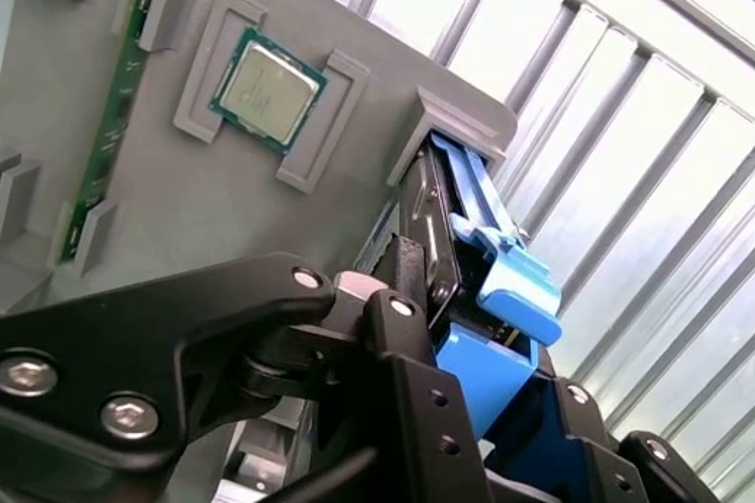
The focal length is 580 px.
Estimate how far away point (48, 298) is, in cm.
29.8
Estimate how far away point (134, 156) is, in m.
0.26
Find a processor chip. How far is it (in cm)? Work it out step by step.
Pixel: (270, 92)
Endpoints: (229, 67), (307, 115)
Span in pixels = √((307 - 229)² + (115 - 67)²) = 92 px
True span ≈ 3.6 cm
Depth = focal length · true span / span in pixels = 580 · 3.6 / 92 = 22.7 cm
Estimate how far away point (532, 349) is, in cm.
13.1
